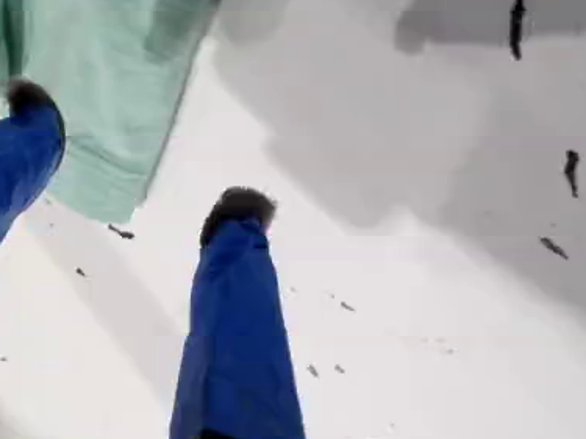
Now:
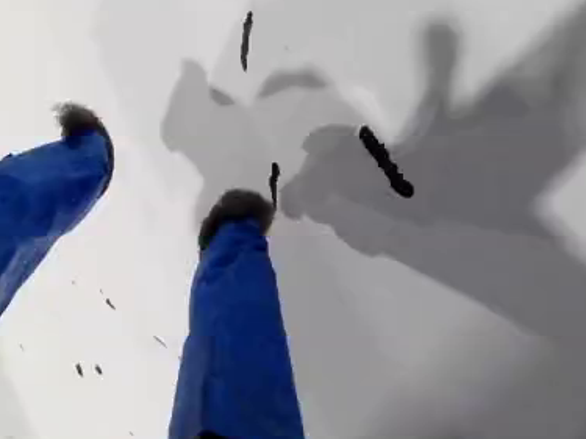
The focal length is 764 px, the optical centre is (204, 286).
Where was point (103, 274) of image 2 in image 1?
[357, 286]
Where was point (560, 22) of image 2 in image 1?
out of view
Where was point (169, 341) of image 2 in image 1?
[453, 344]
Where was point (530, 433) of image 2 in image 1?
out of view
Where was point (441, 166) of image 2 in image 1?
out of view
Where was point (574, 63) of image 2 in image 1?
out of view
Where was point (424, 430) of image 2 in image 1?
out of view
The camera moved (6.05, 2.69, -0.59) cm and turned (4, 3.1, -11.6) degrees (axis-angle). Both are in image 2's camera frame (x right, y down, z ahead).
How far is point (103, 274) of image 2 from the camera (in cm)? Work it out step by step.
In image 1: (357, 286)
Lens distortion: small
Without the rotation = (357, 286) rotated by (-4, -3.1, 11.6) degrees = (307, 365)
Parallax in x = 307 - 103 = 204 px
Pixels from centre = 307 - 204 = 103 px
Depth = (focal length * move right - pixels from centre * move ahead) / parallax = (764 * 6.05 - 103 * (-0.59)) / 204 = (4622.2 - (-60.77)) / 204 = 4682.97 / 204 = 23.0 cm
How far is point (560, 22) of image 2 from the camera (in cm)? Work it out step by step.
In image 1: out of view, so can't triangulate
Estimated depth ≈ 13.0 cm
